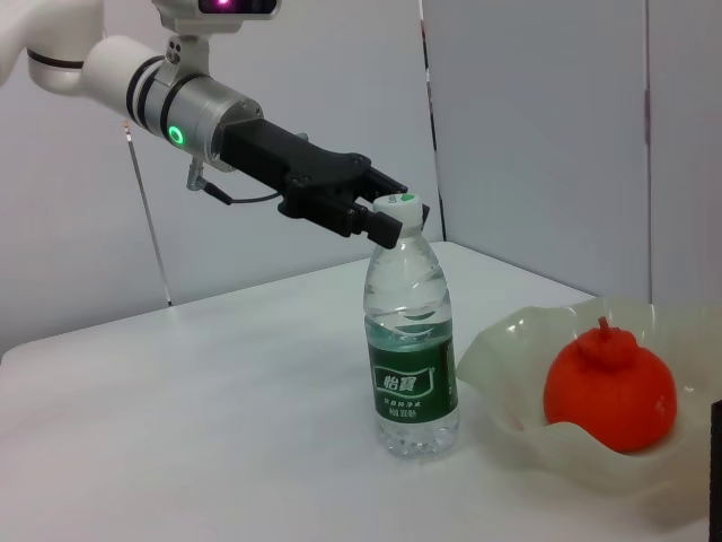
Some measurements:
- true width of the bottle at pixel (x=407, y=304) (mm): 59
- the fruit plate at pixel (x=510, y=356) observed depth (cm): 53
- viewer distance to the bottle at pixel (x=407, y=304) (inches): 18
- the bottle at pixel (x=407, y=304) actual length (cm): 18
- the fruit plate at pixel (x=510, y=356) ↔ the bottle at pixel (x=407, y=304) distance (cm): 12
